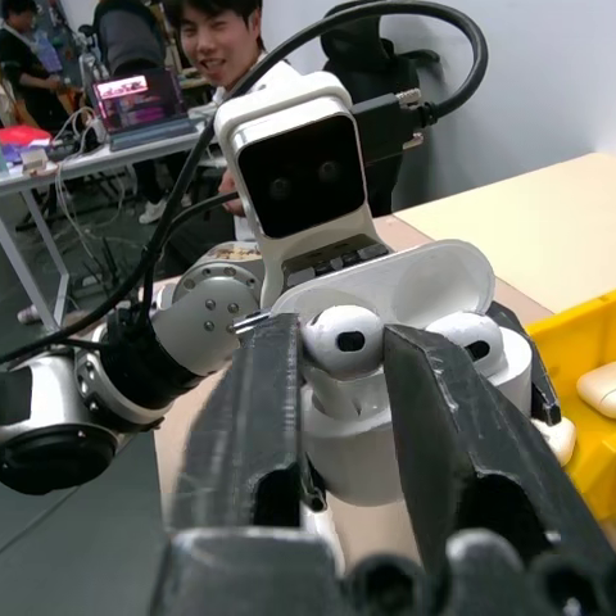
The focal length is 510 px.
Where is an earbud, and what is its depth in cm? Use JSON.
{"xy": [344, 336], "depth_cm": 10.0}
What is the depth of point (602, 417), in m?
0.351
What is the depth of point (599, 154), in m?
0.829
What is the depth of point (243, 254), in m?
0.260
